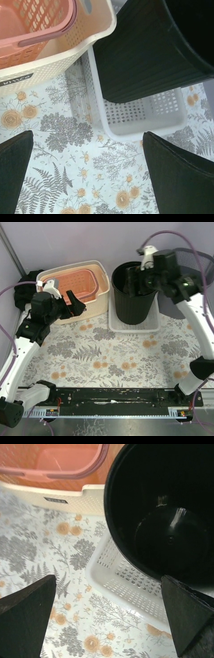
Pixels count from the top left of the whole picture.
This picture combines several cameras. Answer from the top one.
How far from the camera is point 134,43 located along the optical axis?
0.341 m

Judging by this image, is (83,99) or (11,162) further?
(83,99)

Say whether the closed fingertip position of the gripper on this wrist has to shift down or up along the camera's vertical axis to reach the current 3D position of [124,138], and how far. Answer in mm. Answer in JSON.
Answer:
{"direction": "down", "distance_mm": 43}

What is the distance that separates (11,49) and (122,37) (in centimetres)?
20.2

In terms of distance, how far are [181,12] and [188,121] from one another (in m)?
0.385

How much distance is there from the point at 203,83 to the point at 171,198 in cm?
84.8

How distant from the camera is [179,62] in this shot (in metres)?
0.301

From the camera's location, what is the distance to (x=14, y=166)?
0.350 feet

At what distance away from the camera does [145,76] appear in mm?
365

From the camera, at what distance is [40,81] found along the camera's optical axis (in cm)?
40.5

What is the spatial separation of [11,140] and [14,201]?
36mm

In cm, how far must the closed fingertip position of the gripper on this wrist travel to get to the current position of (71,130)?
30.7

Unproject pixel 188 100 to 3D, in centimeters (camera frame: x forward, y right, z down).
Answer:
(72.0, 29.2, -2.2)

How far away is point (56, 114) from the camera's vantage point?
43.4cm

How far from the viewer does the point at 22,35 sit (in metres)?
0.252

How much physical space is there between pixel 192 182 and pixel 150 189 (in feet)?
1.628

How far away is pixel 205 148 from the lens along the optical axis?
708mm

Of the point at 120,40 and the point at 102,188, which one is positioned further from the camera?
the point at 102,188

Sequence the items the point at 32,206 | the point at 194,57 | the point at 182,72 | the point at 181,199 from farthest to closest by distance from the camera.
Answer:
the point at 32,206 > the point at 182,72 > the point at 194,57 > the point at 181,199

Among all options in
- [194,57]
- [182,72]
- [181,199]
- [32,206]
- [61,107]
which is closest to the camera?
[181,199]

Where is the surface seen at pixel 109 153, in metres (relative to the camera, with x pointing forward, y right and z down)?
(0.488, 0.006, 0.117)

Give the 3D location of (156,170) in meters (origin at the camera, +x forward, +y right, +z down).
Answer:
(0.120, 0.030, 0.039)

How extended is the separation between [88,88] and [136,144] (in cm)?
20.8

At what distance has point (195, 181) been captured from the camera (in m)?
0.078

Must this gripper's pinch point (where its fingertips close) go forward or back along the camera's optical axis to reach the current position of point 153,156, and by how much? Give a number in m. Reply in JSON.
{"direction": "back", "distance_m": 0.022}

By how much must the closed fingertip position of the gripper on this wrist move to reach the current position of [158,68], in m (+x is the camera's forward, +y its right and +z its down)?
(0.185, 0.101, -0.086)

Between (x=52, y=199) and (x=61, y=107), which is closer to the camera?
(x=52, y=199)
